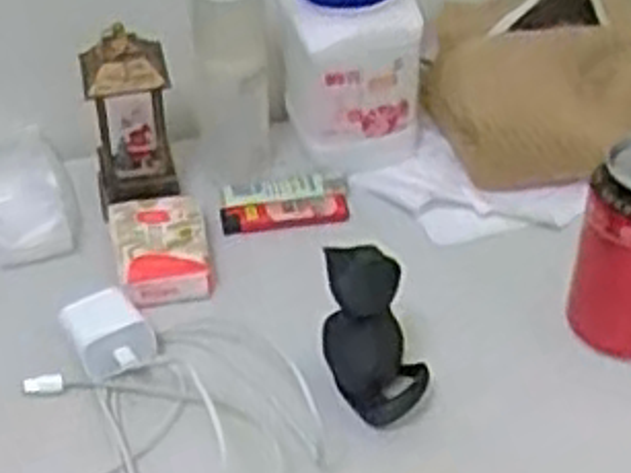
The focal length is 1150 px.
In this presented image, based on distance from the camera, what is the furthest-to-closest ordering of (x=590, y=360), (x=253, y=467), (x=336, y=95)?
1. (x=336, y=95)
2. (x=590, y=360)
3. (x=253, y=467)

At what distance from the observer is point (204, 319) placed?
0.67 meters

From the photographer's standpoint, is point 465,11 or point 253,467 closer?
point 253,467

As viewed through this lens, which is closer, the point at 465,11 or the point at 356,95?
the point at 356,95

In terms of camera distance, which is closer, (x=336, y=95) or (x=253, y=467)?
(x=253, y=467)

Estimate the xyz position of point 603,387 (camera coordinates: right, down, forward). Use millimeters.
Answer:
(153, 81, 639)

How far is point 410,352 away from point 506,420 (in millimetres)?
61

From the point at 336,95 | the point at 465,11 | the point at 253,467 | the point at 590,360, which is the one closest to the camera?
the point at 253,467

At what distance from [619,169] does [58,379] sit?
0.32 m

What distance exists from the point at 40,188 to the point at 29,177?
14mm

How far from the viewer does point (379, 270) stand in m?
0.57

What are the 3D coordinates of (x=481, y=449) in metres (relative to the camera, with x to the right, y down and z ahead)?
(0.086, 0.111, 0.613)

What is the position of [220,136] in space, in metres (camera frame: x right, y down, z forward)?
(-0.062, -0.066, 0.758)

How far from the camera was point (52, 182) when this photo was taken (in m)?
0.75

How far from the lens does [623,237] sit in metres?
0.61

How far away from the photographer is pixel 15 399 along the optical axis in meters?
0.62

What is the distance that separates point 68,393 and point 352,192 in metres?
0.23

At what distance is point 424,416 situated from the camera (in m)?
0.62

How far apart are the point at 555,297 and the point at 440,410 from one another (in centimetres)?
11.0

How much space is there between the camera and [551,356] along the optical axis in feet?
2.15

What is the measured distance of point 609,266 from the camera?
2.071ft

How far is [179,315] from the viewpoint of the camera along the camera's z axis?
670 millimetres

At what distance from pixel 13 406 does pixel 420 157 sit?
1.064 ft
